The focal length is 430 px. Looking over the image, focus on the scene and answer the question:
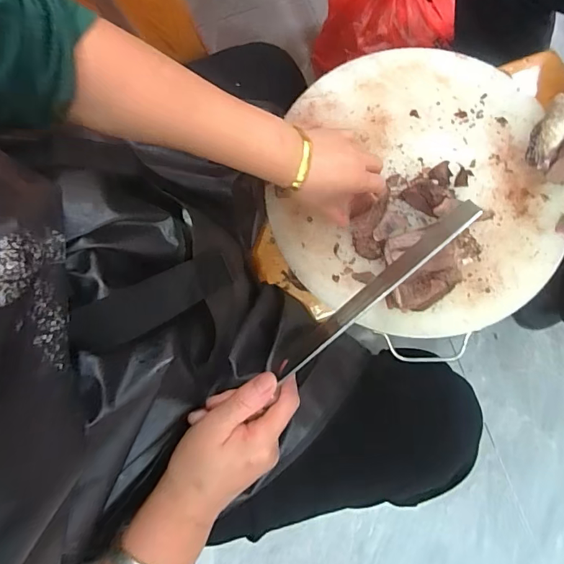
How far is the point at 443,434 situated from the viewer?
0.486 meters

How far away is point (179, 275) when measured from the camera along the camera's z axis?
34.0 cm

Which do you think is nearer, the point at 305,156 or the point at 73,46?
the point at 73,46

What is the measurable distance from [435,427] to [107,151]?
42.8 centimetres

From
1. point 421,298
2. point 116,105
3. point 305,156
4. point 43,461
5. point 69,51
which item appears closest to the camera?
point 43,461

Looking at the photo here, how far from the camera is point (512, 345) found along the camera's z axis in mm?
846

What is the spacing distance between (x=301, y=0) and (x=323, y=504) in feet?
3.887

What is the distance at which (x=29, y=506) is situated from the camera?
0.214 m

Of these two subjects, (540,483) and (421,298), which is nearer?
(421,298)

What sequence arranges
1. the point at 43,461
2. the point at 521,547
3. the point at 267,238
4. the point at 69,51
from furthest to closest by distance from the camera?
the point at 521,547, the point at 267,238, the point at 69,51, the point at 43,461

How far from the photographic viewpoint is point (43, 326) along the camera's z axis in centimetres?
23.0

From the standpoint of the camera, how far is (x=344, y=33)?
2.811ft

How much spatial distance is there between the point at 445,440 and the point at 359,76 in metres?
0.444

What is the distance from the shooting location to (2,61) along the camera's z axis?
249 mm

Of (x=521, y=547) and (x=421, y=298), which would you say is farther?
(x=521, y=547)

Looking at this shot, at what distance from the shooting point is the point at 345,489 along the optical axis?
472 mm

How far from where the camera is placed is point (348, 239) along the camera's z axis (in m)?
0.489

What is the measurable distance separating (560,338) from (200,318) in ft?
2.591

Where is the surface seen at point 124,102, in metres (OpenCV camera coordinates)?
(-0.109, -0.129, 0.307)

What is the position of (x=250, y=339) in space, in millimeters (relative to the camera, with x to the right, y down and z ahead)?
(-26, 51, 454)

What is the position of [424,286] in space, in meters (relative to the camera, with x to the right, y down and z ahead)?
(0.146, 0.003, 0.429)

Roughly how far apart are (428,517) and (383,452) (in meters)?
0.447

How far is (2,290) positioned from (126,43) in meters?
0.193
